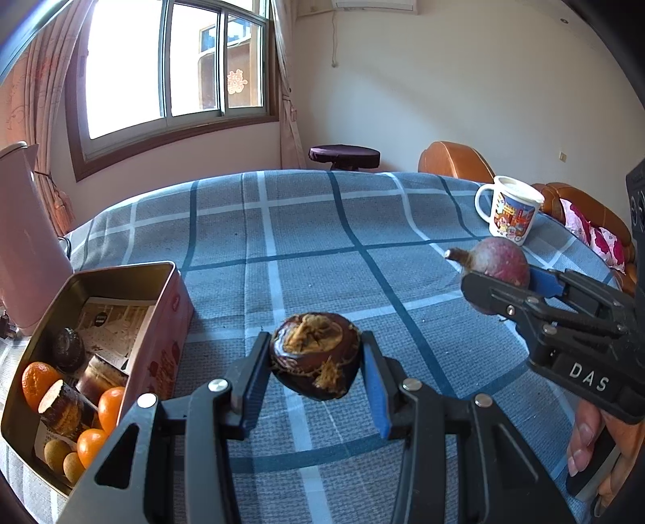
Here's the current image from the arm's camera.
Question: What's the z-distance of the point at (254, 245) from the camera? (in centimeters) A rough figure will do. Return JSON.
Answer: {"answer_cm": 30}

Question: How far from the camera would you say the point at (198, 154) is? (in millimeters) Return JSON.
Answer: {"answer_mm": 1236}

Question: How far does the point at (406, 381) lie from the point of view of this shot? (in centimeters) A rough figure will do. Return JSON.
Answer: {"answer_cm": 8}

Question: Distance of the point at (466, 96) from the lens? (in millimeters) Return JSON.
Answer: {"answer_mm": 1513}

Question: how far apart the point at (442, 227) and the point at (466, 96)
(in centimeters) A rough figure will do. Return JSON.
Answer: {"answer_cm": 232}

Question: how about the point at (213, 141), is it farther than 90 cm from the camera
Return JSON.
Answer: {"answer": true}

